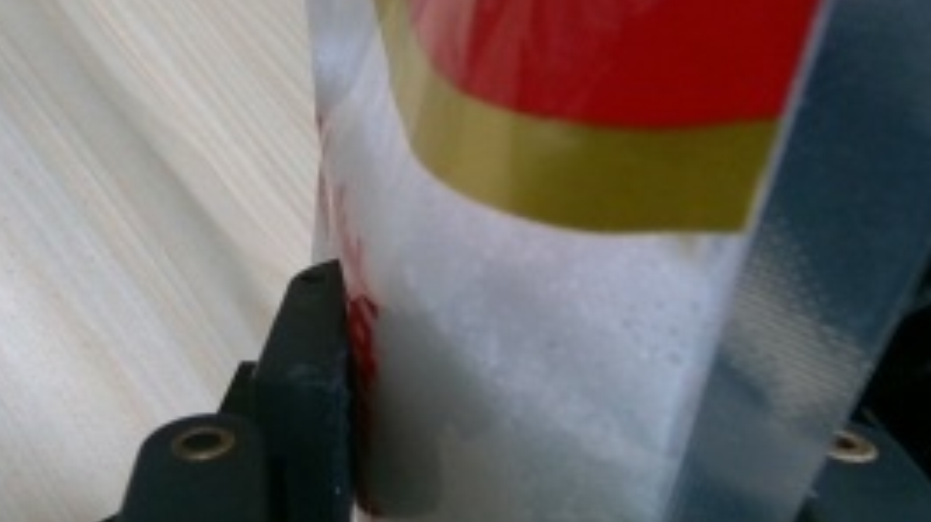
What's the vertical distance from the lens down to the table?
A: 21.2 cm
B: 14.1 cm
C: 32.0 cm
A
